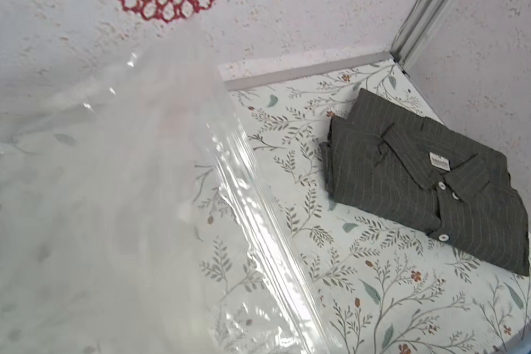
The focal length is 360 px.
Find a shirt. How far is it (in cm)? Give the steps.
Location: (408, 170)
Endpoints: (329, 137), (527, 216)
Size in the image = √((527 - 329)² + (216 - 137)²) = 213 px
True size ≈ 31.1 cm
Distance from the camera = focal length × true size / size in the image = 360 × 31.1 / 213 = 52.6 cm
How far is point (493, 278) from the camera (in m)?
0.463
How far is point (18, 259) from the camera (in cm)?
32.8
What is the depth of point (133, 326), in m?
0.326
